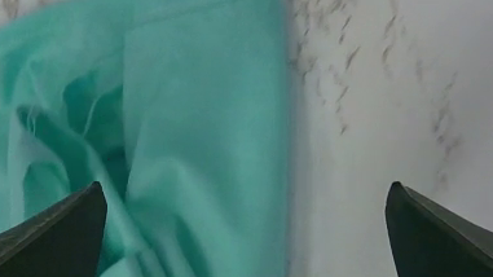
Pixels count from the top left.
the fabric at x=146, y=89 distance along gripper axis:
9.4 cm
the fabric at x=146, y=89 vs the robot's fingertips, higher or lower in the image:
higher
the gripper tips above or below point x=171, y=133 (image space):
below
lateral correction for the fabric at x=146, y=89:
left
